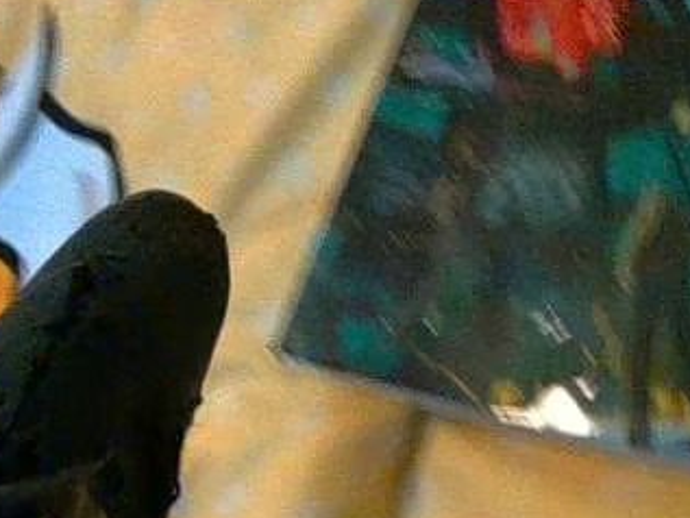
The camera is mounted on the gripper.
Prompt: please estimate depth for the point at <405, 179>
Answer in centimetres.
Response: Approx. 21.8 cm

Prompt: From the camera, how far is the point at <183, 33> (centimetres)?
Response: Approx. 28.4 cm

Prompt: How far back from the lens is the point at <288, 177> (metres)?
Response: Approx. 0.242 m

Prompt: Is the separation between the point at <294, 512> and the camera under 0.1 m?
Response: No

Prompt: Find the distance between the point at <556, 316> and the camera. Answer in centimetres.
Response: Approx. 17.9 cm

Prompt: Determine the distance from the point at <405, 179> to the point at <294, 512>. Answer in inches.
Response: Approx. 3.2 in

